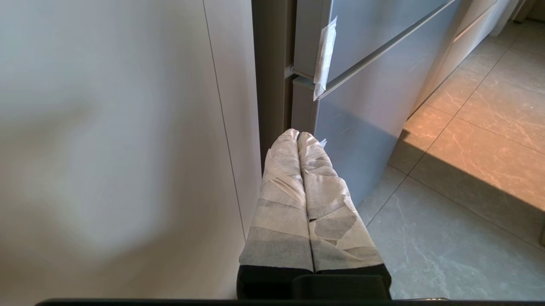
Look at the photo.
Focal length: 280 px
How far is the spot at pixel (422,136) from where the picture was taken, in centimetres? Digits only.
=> 143.0
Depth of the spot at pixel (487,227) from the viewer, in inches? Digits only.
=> 43.2
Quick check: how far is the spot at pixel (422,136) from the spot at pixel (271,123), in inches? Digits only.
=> 48.2
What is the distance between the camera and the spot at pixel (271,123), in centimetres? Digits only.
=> 48.2
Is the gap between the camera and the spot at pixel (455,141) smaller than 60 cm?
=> No.
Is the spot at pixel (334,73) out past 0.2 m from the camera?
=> Yes.
